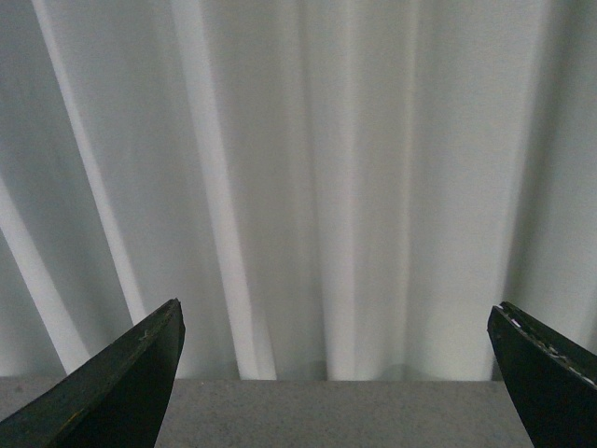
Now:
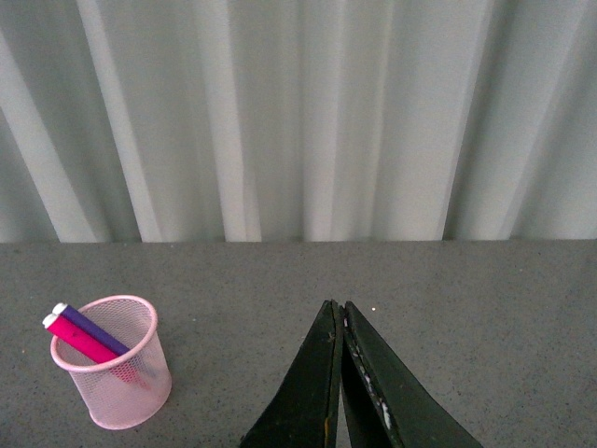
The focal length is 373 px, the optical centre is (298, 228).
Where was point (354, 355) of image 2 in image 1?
on the gripper
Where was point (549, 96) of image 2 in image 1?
out of view
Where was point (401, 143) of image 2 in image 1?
[431, 274]
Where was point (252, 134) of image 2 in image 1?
[259, 272]
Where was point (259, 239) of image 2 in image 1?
[274, 376]
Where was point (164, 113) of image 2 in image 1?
[167, 250]
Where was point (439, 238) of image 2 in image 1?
[488, 378]
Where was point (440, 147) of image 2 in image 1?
[479, 281]
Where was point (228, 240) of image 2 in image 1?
[240, 375]
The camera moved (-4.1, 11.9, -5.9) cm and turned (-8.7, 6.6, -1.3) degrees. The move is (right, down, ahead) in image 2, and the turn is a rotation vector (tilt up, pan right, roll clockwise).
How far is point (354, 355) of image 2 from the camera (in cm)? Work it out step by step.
Same point in image 1: it moves with the camera, so can't triangulate
Depth ≈ 7.7 cm
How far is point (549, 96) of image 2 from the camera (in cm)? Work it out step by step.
Same point in image 1: out of view, so can't triangulate
Depth ≈ 49.6 cm
